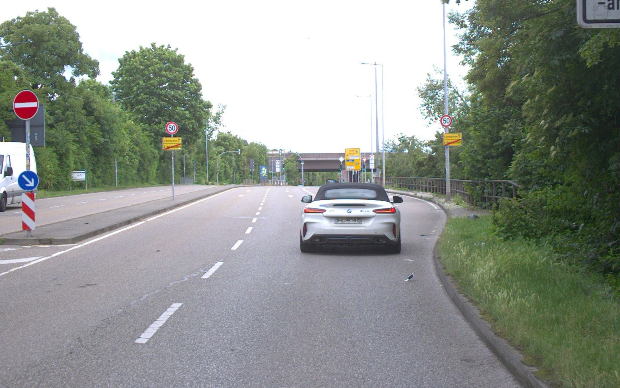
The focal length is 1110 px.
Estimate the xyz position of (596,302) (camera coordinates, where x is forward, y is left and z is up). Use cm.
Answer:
(1054, -275, -107)

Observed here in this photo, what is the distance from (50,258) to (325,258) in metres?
4.27

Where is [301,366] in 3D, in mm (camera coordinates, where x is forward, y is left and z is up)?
(8519, 49, -1345)

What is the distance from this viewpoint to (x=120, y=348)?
921cm

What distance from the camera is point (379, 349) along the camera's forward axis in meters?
9.32

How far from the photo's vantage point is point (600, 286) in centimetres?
1312

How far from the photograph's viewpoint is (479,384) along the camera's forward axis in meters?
7.94

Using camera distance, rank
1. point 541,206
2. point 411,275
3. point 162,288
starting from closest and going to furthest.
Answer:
point 162,288
point 411,275
point 541,206

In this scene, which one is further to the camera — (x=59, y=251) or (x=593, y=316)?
(x=59, y=251)

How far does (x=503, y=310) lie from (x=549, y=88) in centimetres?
512

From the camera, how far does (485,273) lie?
1223 centimetres

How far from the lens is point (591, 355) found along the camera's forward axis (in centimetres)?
763

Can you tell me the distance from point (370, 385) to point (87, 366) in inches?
86.6

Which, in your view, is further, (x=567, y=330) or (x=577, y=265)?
(x=577, y=265)

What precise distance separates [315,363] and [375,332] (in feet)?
5.65

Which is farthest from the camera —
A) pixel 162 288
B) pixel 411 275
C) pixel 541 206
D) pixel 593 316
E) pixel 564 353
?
pixel 541 206

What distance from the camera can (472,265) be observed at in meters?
14.5

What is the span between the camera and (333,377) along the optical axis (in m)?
8.09

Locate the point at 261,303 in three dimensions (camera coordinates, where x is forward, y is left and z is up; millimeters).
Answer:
(12077, 508, -1232)

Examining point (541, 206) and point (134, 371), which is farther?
point (541, 206)

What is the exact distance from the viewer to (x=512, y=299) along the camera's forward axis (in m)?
10.5

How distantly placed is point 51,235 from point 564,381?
53.4ft

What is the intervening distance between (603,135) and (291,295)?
505 centimetres
